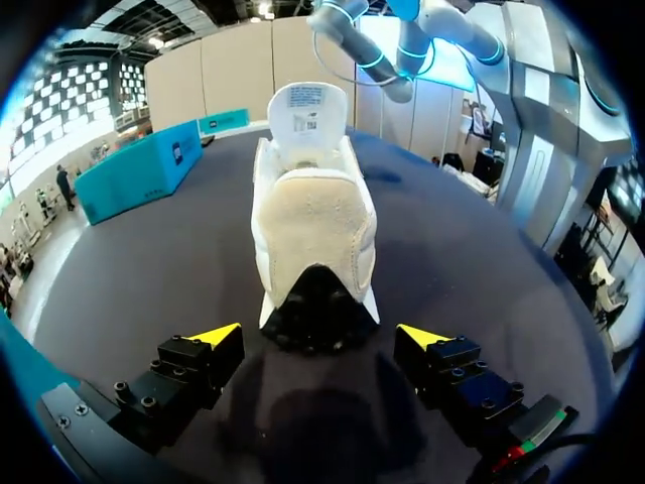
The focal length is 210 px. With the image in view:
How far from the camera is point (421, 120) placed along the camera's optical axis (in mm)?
2026

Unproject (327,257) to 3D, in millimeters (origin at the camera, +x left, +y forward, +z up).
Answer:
(-3, 95, -5)

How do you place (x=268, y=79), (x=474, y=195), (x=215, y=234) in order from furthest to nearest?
(x=268, y=79) > (x=474, y=195) > (x=215, y=234)

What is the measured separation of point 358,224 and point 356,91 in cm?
232.0

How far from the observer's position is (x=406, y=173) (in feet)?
1.352

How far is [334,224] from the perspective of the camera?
87mm

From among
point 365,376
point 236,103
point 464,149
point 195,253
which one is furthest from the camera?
point 464,149

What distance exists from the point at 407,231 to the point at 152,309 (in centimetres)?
31.3

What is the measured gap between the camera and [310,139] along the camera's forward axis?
0.642ft

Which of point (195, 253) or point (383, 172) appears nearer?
point (195, 253)

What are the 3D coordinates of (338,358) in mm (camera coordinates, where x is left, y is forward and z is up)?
(-13, 142, -82)

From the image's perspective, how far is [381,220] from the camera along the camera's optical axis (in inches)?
10.83

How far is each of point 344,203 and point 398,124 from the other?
101.85 inches

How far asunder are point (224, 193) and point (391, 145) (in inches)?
20.71

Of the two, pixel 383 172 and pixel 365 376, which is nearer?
pixel 365 376

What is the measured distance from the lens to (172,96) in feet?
4.960

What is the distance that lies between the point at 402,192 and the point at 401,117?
230.7 cm

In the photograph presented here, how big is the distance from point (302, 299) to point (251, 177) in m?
0.358

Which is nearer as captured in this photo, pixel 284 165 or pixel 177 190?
pixel 284 165

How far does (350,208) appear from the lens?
0.085 metres

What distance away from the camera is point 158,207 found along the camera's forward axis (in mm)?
334

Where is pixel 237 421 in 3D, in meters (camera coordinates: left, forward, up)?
(0.057, 0.100, -0.119)

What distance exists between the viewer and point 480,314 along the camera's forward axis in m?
0.157
